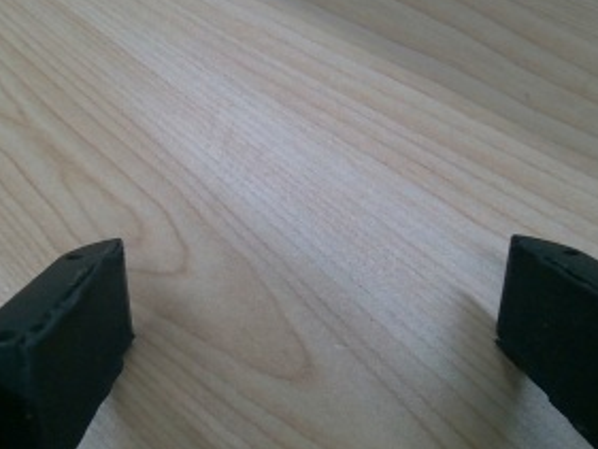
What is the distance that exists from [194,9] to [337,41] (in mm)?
48

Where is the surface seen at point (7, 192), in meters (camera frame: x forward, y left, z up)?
(0.113, 0.074, 0.008)

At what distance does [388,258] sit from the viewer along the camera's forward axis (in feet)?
0.358

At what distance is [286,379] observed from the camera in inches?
3.71

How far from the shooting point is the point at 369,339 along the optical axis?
0.326 ft

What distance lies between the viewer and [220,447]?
87 mm

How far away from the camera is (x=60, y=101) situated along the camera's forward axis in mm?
128

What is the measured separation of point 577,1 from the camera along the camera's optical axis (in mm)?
161

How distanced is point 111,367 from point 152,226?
0.125 ft

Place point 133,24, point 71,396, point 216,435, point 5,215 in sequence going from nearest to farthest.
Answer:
point 71,396 < point 216,435 < point 5,215 < point 133,24

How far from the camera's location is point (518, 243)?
8.5 cm

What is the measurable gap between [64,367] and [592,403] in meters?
0.077

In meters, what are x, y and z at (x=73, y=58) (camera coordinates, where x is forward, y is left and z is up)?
(0.137, 0.069, 0.051)

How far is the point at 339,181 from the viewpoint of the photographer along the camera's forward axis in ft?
0.390

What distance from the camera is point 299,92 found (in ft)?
0.440

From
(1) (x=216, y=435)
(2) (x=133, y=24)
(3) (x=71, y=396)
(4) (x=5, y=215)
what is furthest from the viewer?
(2) (x=133, y=24)

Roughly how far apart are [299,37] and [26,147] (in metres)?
0.086

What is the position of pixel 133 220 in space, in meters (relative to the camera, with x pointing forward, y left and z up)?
(0.111, 0.041, 0.001)

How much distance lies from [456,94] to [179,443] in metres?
0.116

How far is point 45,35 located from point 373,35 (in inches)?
4.08

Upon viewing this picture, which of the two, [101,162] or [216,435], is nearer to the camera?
[216,435]

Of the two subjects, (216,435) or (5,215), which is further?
(5,215)

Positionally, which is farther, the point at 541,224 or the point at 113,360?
the point at 541,224
